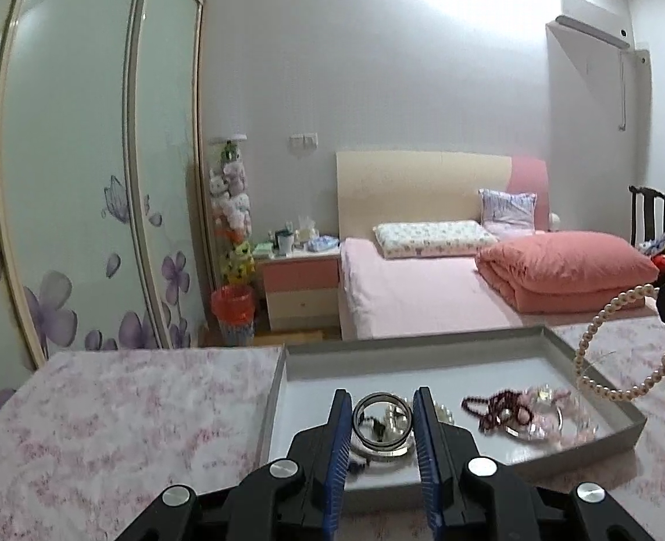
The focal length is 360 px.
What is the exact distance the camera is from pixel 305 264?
2.006m

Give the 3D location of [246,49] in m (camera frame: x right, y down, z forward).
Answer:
(-0.597, -1.431, 1.964)

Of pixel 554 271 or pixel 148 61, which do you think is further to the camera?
pixel 148 61

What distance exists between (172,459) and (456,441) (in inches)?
11.07

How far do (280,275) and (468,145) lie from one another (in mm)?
1464

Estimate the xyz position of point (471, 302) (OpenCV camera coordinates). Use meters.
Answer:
(0.532, 0.116, 1.302)

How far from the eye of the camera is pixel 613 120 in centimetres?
208.0

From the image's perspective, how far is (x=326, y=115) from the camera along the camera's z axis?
2.107 meters

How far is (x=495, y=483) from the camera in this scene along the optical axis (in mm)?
61

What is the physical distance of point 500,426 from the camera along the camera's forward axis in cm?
27.1

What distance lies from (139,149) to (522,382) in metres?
1.634

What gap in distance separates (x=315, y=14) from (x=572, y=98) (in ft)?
6.372

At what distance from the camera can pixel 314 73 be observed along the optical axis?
6.668 ft

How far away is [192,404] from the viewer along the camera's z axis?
34.4 cm

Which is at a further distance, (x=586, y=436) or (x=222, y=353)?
(x=222, y=353)

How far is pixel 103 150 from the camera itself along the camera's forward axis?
1.122 metres

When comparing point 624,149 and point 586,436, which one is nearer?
point 586,436

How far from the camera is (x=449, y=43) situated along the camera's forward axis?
1972 millimetres

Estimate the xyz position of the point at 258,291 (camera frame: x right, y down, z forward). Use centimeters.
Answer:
(-45.2, 12.0, 217.2)

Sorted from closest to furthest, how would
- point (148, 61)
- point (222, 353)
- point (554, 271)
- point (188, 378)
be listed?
point (188, 378), point (222, 353), point (554, 271), point (148, 61)

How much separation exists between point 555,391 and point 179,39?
2274 mm

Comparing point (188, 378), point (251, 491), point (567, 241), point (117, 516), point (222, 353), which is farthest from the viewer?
point (567, 241)

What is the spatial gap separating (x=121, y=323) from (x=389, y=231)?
1.447 m
